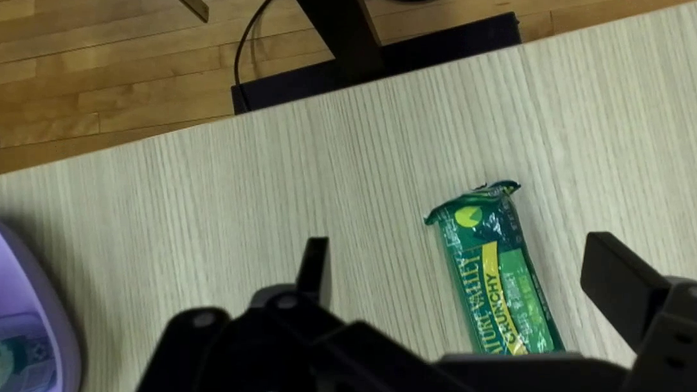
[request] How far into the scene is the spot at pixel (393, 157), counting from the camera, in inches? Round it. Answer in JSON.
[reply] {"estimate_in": 11}
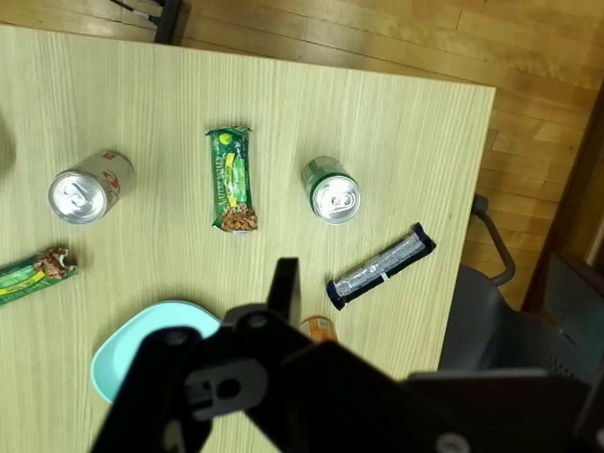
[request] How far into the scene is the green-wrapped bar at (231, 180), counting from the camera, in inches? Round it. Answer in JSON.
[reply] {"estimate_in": 22}
